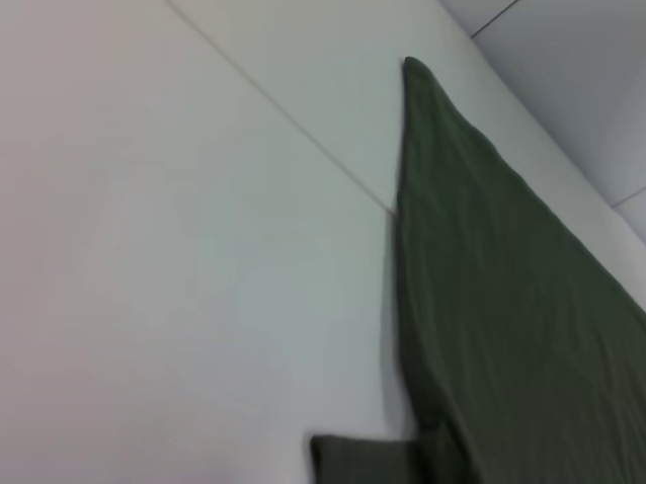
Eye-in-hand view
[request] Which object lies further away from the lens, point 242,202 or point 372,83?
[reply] Point 372,83, by depth.
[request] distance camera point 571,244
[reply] Its depth is about 67.4cm.
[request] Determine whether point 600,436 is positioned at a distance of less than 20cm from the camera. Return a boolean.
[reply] False
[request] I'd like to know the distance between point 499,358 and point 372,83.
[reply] About 24.4cm.
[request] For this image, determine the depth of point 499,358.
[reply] About 39.0cm.
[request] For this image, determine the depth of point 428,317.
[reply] Point 428,317 sits about 35.4cm away.
